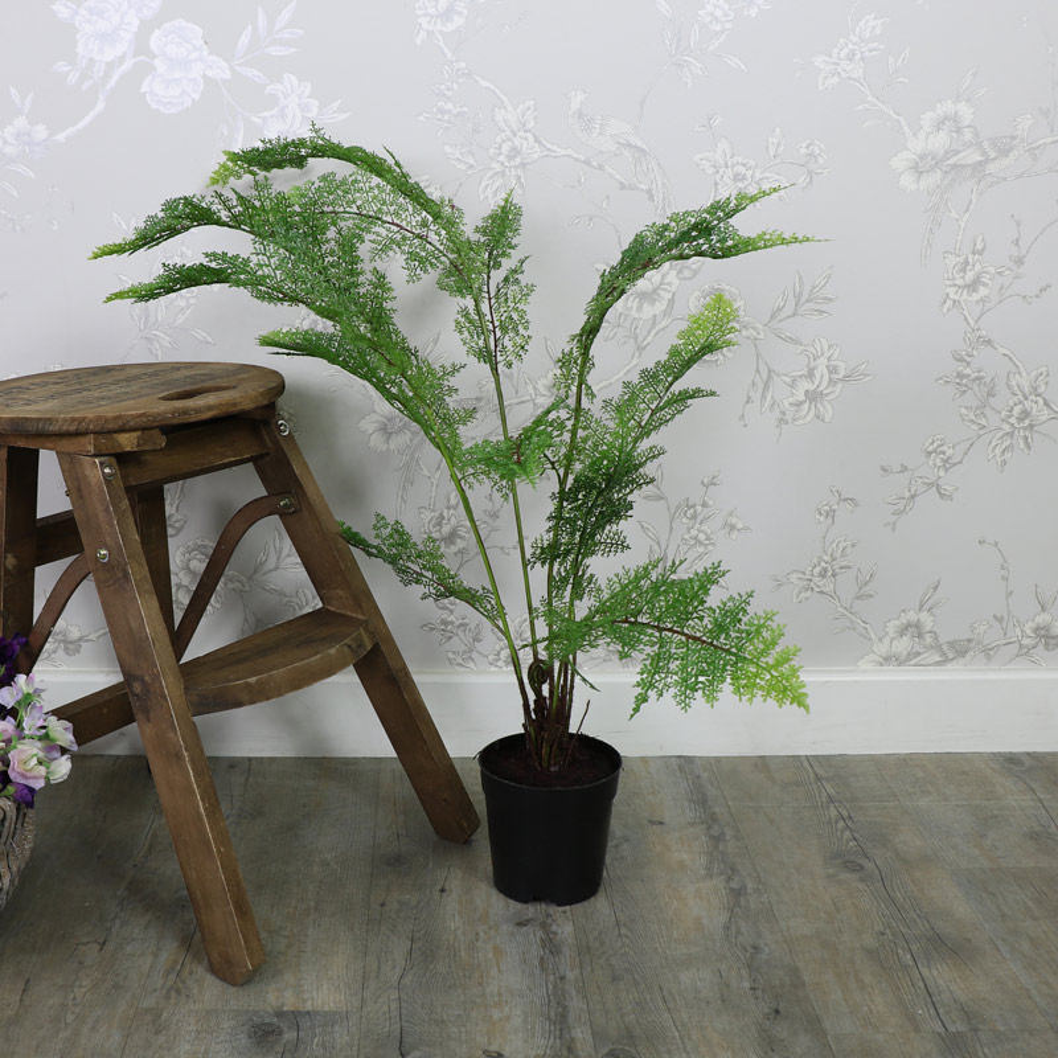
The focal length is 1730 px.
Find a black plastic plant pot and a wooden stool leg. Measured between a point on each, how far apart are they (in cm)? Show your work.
Black plastic plant pot: at (548, 829), depth: about 173.4 cm
Wooden stool leg: at (163, 716), depth: about 161.5 cm
Offset in the image plane: about 38.1 cm
Depth offset = 173.4 - 161.5 = 11.9 cm
Straight-line distance = sqrt(offset in the image plane^2 + depth offset^2) = sqrt(38.1^2 + 11.9^2) = 39.9 cm
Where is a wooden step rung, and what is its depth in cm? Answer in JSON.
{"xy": [241, 671], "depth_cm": 168.6}
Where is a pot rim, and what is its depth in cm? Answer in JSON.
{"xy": [553, 788], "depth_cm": 171.8}
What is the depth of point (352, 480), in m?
1.99
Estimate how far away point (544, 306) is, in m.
1.93
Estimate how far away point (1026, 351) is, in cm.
196.5
